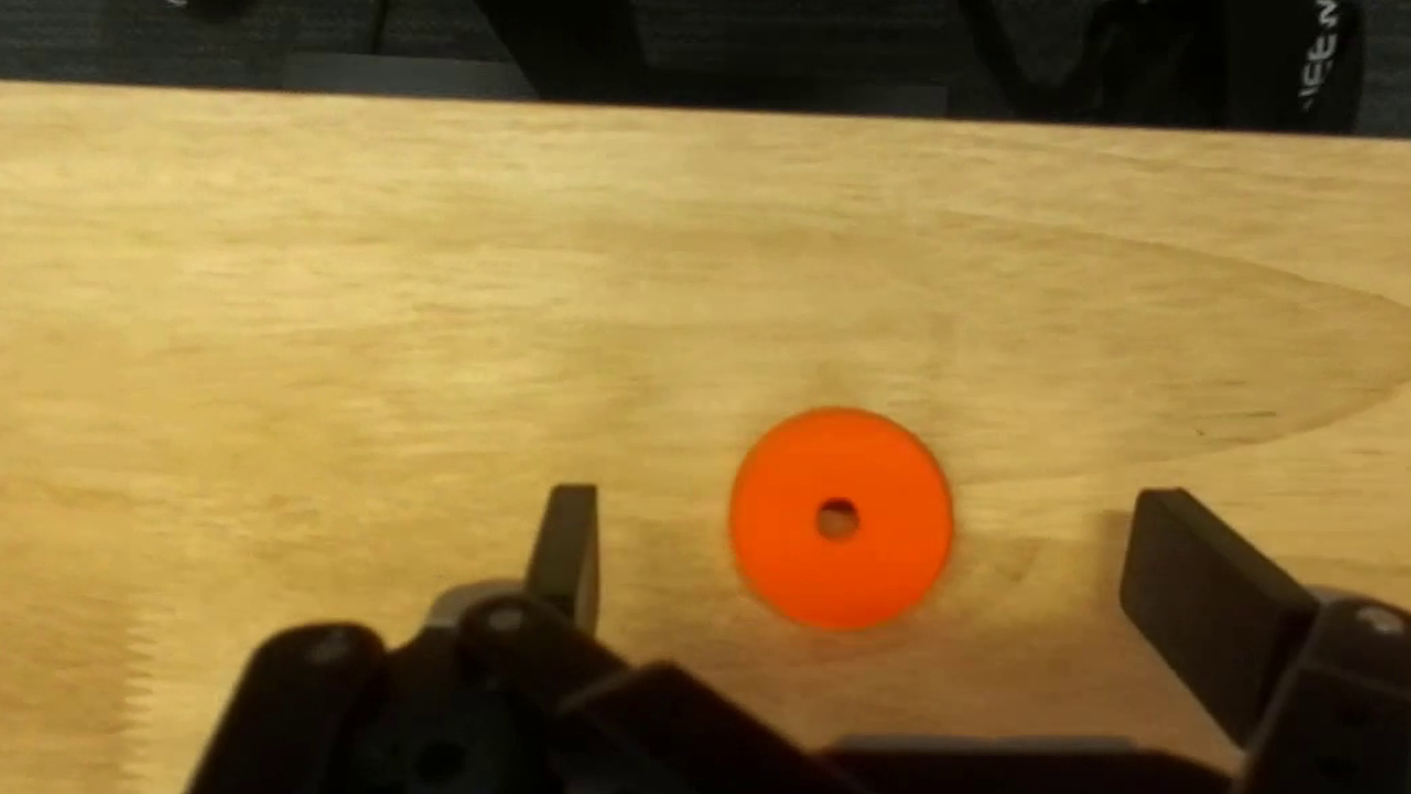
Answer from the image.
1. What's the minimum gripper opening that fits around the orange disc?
About 1.4 inches
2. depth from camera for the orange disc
About 6.7 inches
